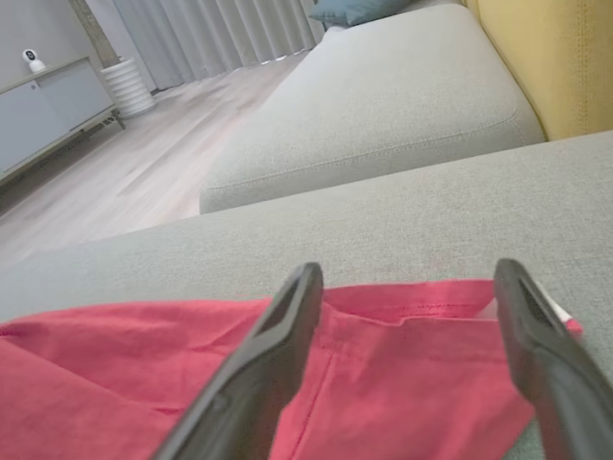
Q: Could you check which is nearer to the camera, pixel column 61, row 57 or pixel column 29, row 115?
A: Pixel column 29, row 115.
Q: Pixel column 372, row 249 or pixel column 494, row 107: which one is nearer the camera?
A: Pixel column 372, row 249.
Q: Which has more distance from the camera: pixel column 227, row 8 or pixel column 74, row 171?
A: Pixel column 227, row 8.
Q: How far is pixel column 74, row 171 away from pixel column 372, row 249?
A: Around 2.7 metres.
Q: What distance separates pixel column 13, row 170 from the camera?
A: Around 2.5 metres.
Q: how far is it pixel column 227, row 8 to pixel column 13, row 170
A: Around 2.1 metres.
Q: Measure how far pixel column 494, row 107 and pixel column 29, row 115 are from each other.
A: Around 2.7 metres.
